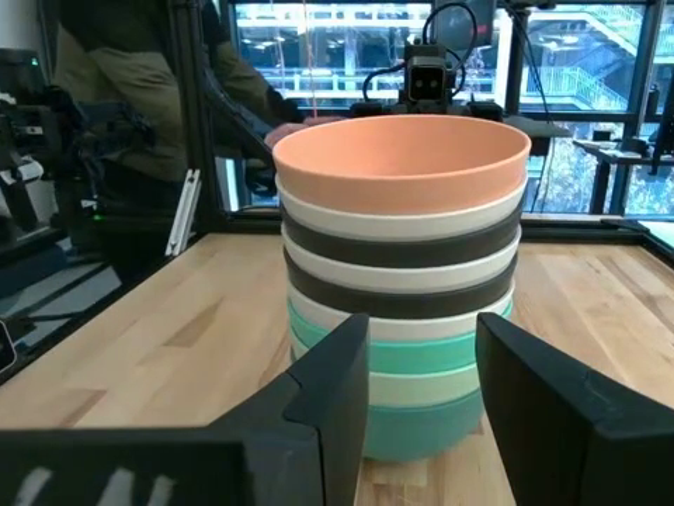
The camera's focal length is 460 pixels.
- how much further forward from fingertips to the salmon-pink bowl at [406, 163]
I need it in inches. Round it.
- 10 inches
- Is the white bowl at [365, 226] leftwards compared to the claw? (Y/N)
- Y
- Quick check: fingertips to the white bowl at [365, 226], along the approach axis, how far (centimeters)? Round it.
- 12 centimeters
